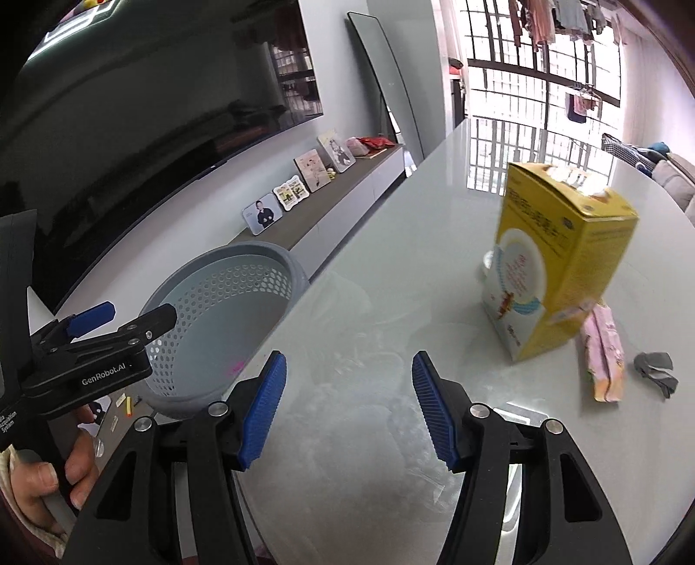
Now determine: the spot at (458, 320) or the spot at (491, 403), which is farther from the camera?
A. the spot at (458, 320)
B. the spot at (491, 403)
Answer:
A
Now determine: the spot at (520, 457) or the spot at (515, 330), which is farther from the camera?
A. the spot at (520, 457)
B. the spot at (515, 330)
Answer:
B
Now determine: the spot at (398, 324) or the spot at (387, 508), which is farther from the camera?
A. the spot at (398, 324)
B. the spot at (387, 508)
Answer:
A
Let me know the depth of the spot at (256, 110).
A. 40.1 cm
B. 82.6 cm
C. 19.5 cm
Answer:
B
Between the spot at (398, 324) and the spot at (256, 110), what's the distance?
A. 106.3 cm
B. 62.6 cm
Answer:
A
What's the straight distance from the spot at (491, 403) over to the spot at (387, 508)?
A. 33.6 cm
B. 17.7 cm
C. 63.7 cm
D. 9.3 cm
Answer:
D
